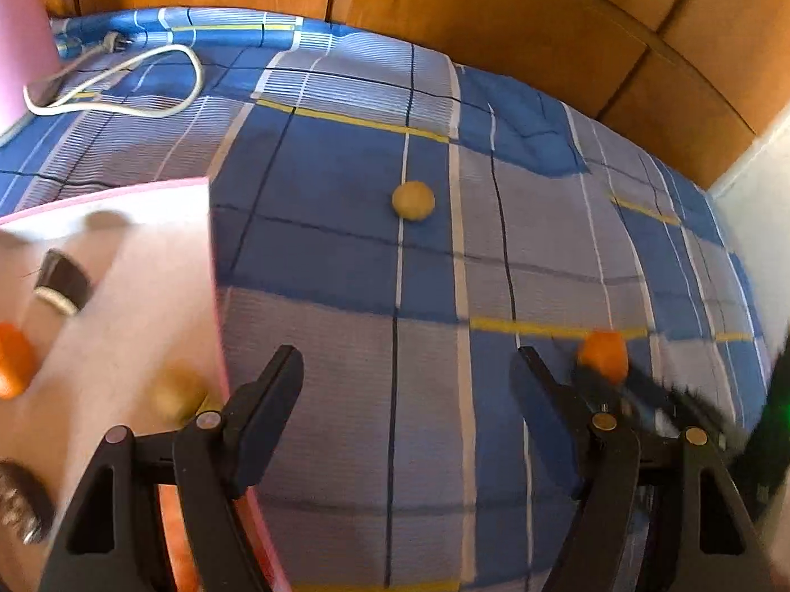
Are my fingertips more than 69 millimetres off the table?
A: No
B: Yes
A: No
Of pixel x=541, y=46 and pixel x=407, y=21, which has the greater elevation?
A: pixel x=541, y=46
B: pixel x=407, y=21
A: pixel x=541, y=46
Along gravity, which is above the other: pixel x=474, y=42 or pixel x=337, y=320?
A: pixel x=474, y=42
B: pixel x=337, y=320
A: pixel x=474, y=42
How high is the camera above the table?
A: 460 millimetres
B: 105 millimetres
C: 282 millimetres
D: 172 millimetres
D: 172 millimetres
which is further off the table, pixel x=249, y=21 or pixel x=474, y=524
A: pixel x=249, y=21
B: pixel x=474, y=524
A: pixel x=249, y=21
